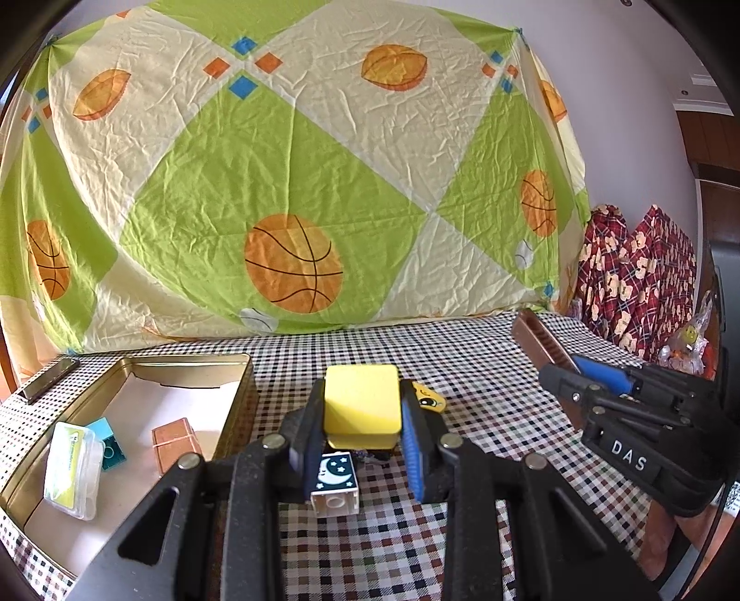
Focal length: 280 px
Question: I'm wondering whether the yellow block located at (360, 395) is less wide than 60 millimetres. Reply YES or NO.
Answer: YES

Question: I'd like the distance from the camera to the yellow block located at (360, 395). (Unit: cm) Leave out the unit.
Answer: 10.4

